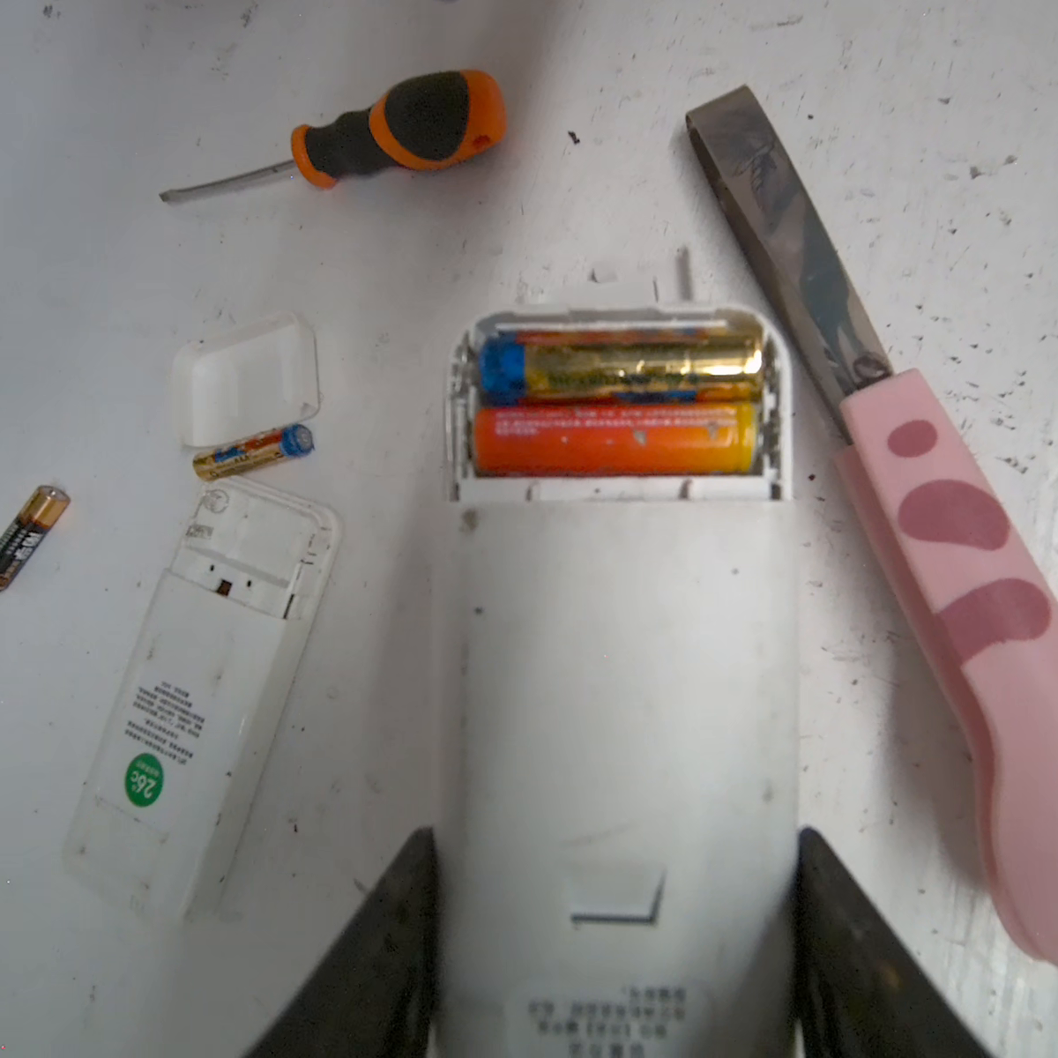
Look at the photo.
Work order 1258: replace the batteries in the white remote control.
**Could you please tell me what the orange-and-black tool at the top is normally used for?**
It is a screwdriver, used for turning screws.

**What's the physical length of the orange battery at (612, 443)? Answer in a sentence.**
Based on the photo, the length of the orange battery at (612, 443) is estimated at 43 mm.

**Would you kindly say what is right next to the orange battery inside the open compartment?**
A gold-and-blue battery

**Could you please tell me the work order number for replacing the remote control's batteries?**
Work order 1258

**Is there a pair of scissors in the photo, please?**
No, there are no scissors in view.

**which one closer to camera, the white plastic remote control at (621, 659) or the round green sticker at (143, 779)? Answer in a sentence.**
Out of the white plastic remote control at (621, 659) and the round green sticker at (143, 779), closest to the camera is the white plastic remote control.

